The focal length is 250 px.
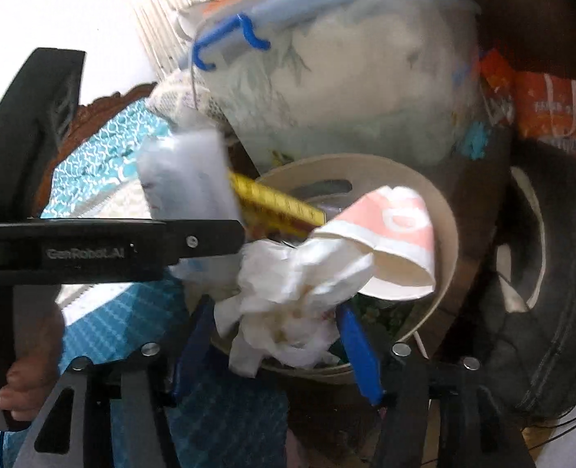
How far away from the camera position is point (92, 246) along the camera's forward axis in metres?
0.065

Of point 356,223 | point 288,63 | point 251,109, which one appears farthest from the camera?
point 251,109

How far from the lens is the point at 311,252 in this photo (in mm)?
112

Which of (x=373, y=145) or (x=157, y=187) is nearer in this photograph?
(x=157, y=187)

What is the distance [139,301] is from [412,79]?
0.310 m

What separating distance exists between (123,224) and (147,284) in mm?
129

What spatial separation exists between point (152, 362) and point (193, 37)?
470 mm

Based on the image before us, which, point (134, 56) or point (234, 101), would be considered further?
point (134, 56)

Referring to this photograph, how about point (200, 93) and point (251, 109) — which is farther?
point (200, 93)

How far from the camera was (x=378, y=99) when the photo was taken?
222mm

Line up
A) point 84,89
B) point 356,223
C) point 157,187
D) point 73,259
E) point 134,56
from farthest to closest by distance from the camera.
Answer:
point 134,56
point 84,89
point 356,223
point 157,187
point 73,259

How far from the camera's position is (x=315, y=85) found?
25.2 centimetres

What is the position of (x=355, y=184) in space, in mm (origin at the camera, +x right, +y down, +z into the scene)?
(72, -53, 258)

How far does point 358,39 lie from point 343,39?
0.015 metres

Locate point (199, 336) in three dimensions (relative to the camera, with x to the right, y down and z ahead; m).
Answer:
(-0.035, 0.041, 0.090)

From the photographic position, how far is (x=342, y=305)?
10.8 centimetres

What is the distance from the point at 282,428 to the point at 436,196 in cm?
21.3

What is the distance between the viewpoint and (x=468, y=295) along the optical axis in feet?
0.962

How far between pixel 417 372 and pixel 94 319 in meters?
0.251

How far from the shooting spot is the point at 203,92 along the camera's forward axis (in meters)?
0.480

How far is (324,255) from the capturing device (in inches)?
4.34

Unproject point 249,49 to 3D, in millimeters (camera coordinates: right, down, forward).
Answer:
(-46, -239, 262)

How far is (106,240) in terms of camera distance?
6.8 cm
